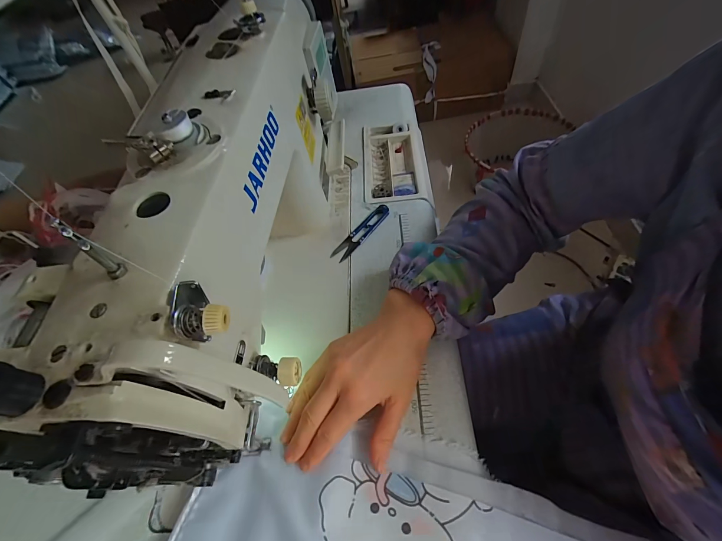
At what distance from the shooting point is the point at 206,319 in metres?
0.155

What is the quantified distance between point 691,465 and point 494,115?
142.8cm

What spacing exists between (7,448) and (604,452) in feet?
1.707

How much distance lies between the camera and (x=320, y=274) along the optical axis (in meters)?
0.423

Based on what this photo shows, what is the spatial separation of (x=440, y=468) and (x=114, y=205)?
31.9 cm

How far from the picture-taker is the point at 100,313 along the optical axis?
15.9cm

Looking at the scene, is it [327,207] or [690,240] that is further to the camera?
[327,207]

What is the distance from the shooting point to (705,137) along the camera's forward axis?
0.213m

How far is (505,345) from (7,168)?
2641 millimetres

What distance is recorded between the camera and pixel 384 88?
0.635m

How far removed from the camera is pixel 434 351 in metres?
0.348

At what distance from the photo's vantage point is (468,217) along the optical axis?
370 millimetres

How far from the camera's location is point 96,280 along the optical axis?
17.1 centimetres

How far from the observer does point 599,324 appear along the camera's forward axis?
0.434 metres

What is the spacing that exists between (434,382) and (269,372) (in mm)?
179

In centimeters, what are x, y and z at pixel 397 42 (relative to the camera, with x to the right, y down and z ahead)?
(19.5, -120.8, 174.4)

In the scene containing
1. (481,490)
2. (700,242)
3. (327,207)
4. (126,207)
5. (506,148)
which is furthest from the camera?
(506,148)

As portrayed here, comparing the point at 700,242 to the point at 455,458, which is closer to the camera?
the point at 700,242

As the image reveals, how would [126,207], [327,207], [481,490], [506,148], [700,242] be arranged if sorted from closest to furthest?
[126,207] → [700,242] → [481,490] → [327,207] → [506,148]

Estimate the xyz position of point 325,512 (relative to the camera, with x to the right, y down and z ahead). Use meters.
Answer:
(-0.030, 0.205, 0.279)

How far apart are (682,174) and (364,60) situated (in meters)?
1.873

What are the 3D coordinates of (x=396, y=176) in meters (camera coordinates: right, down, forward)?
(0.054, -0.146, 0.511)

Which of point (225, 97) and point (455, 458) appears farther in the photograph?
point (455, 458)
